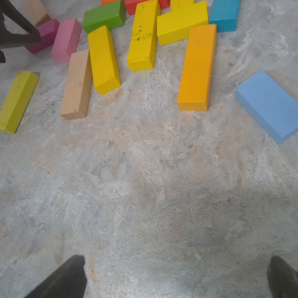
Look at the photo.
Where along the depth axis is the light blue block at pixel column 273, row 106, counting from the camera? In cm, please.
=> 14.8
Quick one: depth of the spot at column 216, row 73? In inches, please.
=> 7.8
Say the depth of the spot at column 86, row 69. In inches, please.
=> 10.5
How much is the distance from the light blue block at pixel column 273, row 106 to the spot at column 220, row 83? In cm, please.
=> 6.1
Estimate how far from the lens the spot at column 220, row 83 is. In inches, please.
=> 7.6
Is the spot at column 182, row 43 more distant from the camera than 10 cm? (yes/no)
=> Yes
